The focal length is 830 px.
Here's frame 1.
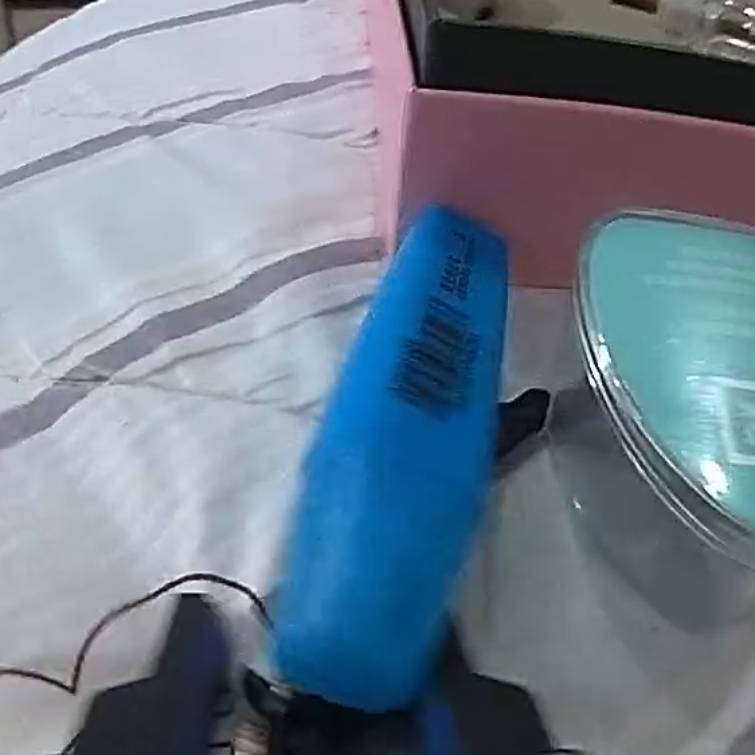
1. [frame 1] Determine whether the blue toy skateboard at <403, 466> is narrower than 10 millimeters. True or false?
False.
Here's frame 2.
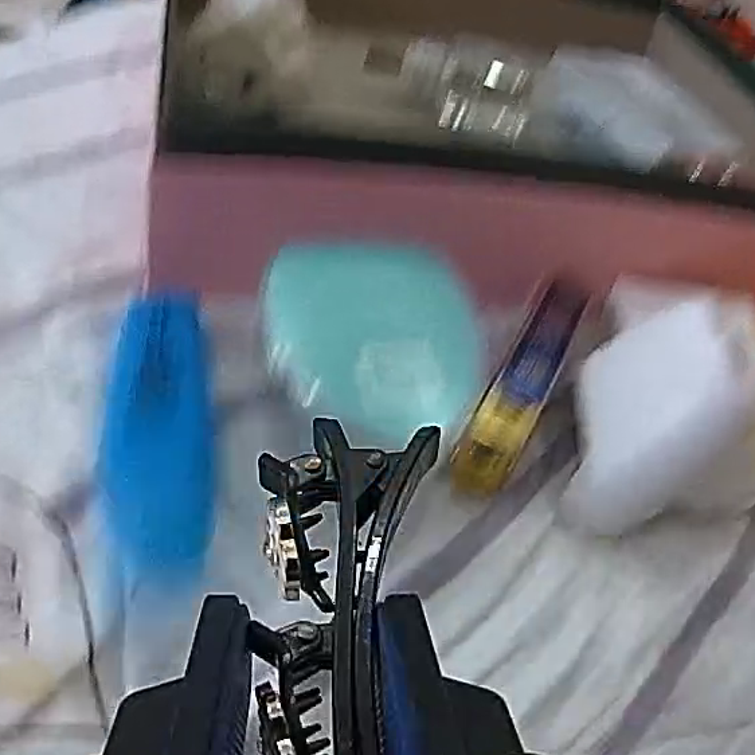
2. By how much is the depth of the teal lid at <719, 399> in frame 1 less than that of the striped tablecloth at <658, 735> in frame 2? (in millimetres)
52
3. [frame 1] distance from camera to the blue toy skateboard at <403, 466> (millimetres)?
108
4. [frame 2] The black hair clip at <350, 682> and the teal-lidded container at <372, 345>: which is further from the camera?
teal-lidded container
